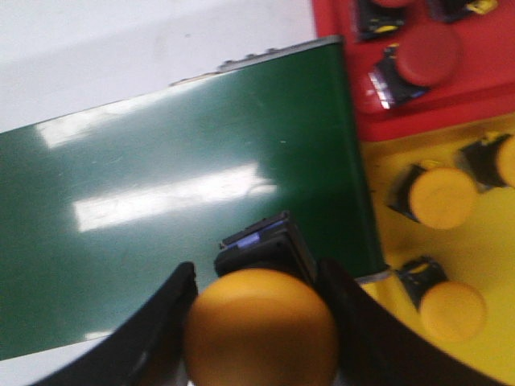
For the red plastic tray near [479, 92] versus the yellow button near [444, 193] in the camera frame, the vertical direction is up.
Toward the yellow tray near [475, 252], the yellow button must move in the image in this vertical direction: down.
